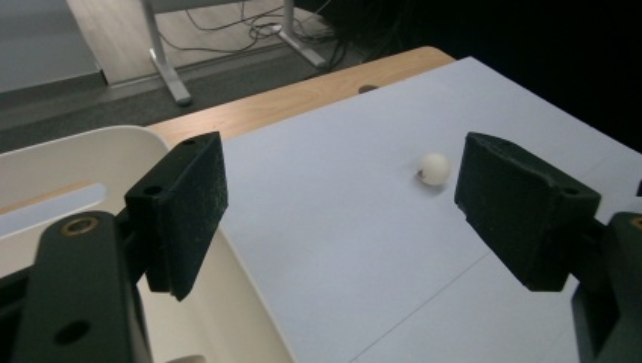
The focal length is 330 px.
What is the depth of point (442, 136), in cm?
48.8
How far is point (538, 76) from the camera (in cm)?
116.5
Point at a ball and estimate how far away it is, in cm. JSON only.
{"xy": [435, 168], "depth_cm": 39.0}
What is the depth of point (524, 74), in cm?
121.1
